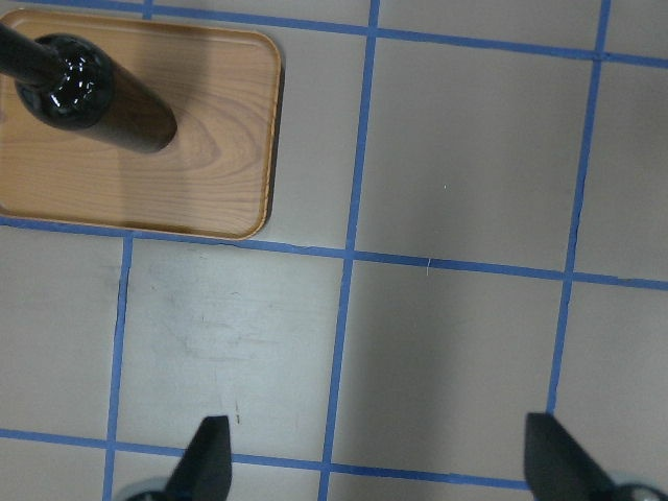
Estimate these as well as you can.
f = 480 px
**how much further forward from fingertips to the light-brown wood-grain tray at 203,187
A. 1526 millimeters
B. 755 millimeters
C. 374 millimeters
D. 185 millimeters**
C

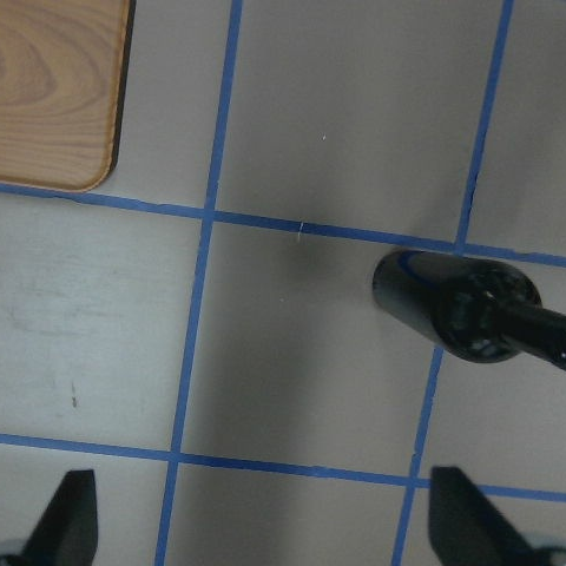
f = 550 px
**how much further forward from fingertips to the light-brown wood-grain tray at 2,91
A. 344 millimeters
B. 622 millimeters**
A

